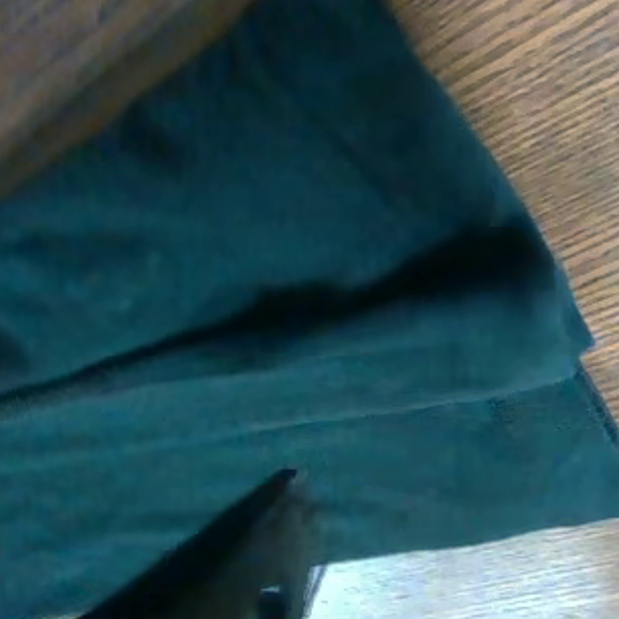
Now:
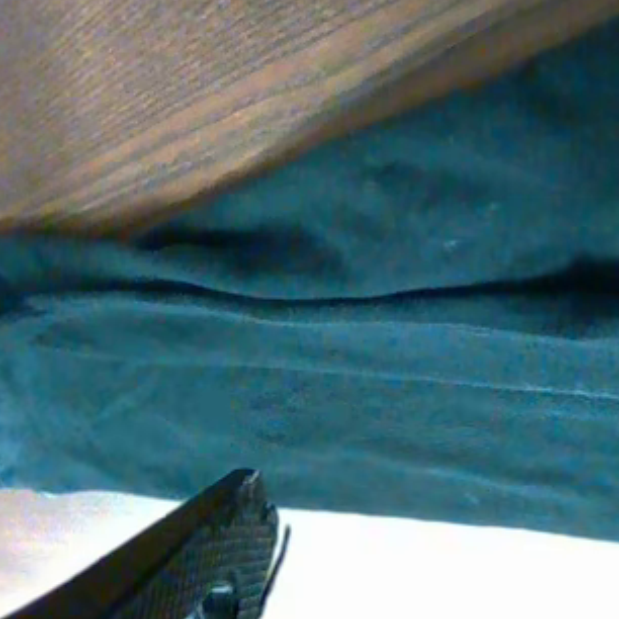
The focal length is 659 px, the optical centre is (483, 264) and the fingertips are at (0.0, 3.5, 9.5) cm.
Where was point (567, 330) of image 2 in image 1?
[258, 362]
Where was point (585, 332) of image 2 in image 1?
[274, 360]
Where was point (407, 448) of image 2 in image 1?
[176, 517]
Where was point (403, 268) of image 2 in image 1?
[82, 339]
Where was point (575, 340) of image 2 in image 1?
[272, 371]
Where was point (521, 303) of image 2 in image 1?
[211, 347]
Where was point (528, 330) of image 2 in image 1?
[226, 372]
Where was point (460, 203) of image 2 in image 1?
[118, 261]
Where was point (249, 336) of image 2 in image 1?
out of view
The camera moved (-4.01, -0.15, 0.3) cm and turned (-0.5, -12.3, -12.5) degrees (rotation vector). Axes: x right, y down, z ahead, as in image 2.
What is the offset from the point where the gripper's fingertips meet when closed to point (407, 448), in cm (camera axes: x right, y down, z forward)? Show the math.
In image 1: (176, 517)
Lens distortion: small
Corrected for the turn = (176, 517) rotated by (0.5, 12.3, 12.5) degrees = (293, 439)
Shift in x = 293 - 407 = -114 px
Pixels from centre = 293 - 483 = -190 px
Depth = (focal length × move right - pixels from centre × move ahead) / shift = (659 × (-4.01) - (-190) × 0.3) / (-114) = (-2642.59 - (-57)) / (-114) = -2585.59 / (-114) = 22.7 cm
Right of the camera = (x - centre x) × depth / focal length = (407 - 483) × 22.7 / 659 = -2.6 cm
Down from the camera = (y - centre y) × depth / focal length = (448 - 264) × 22.7 / 659 = 6.3 cm
Offset = (right, down, depth) - fingertips = (-2.6, 6.3, 22.7) - (0.0, 3.5, 9.5) = (-2.6, 2.8, 13.2) cm
If I closed now, would that point be between the fingertips? no
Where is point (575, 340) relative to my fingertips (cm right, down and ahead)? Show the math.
In image 1: (272, 371)
Lens distortion: small
Corrected for the turn = (272, 371) rotated by (0.5, 12.3, 12.5) degrees = (403, 329)
Shift in x = 403 - 575 = -172 px
Pixels from centre = 403 - 483 = -80 px
Depth = (focal length × move right - pixels from centre × move ahead) / shift = (659 × (-4.01) - (-80) × 0.3) / (-172) = (-2642.59 - (-24)) / (-172) = -2618.59 / (-172) = 15.2 cm
Right of the camera = (x - centre x) × depth / focal length = (575 - 483) × 15.2 / 659 = 2.1 cm
Down from the camera = (y - centre y) × depth / focal length = (340 - 264) × 15.2 / 659 = 1.8 cm
Offset = (right, down, depth) - fingertips = (2.1, 1.8, 15.2) - (0.0, 3.5, 9.5) = (2.1, -1.7, 5.7) cm
If I closed now, would that point be between the fingertips? no
